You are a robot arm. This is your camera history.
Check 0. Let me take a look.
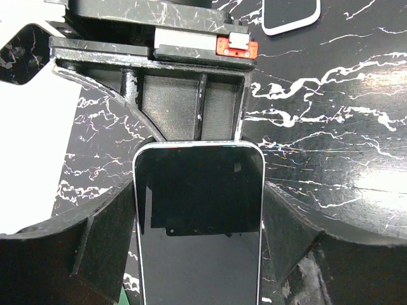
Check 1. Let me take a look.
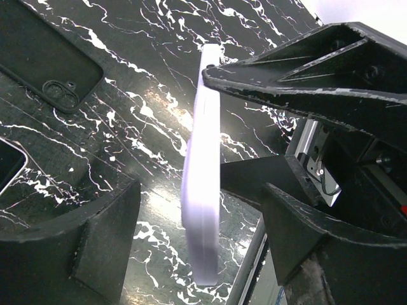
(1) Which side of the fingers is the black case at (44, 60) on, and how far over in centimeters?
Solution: 18.6 centimeters to the left
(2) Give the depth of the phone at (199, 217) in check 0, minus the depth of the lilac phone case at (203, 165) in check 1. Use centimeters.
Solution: 4.8 centimeters
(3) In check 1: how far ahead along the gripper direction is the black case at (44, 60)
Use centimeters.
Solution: 18.6 centimeters
